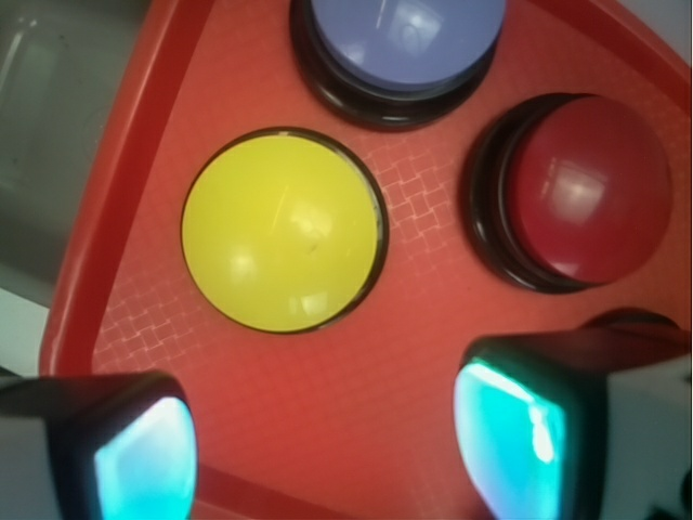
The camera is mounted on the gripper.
Give the depth of point column 309, row 299 relative to the camera. 0.127 meters
In this picture, how far from the camera is point column 14, row 290? 0.170 meters
Please tell me the depth of point column 403, row 479 as seen from the camera. 0.172 meters
